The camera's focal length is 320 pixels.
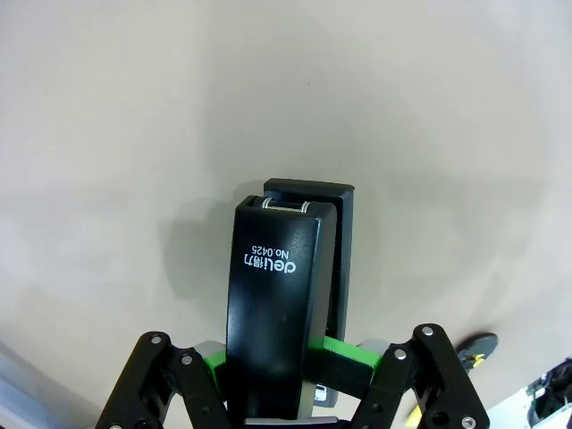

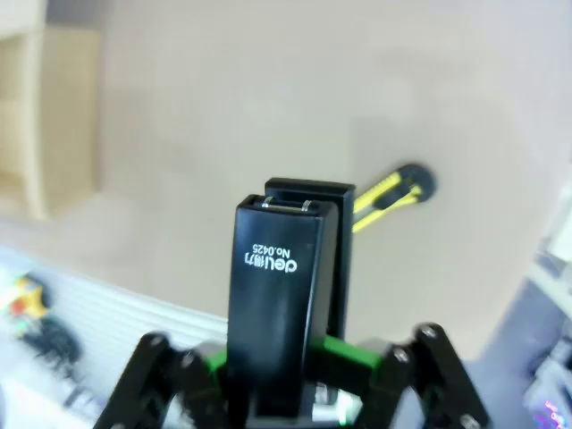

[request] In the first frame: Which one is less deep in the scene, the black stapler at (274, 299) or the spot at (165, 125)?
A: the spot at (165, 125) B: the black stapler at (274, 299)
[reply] B
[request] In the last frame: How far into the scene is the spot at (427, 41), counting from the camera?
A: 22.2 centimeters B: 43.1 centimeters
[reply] A
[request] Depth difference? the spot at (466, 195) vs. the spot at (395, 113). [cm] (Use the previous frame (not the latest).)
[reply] 2.2 centimeters
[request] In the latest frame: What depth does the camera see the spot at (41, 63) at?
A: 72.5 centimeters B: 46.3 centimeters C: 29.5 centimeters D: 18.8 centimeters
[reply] D
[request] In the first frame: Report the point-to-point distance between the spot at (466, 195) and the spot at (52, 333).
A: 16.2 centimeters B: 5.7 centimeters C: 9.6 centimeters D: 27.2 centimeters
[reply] D
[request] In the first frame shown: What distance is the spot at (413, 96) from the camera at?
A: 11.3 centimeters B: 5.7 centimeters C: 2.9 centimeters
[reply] A
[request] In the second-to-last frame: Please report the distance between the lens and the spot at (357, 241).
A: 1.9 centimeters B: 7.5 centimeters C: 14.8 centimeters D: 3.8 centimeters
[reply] C
